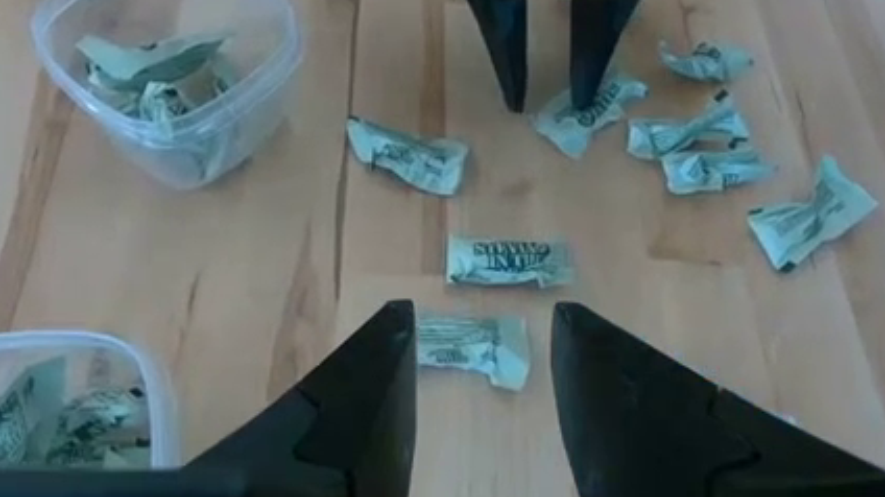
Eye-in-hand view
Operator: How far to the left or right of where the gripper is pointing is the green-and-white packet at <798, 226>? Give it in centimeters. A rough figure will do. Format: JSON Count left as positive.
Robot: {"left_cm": -15}
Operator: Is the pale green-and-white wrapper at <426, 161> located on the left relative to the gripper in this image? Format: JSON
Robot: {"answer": true}
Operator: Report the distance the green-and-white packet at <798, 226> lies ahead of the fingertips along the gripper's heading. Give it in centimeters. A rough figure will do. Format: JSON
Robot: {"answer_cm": 18}
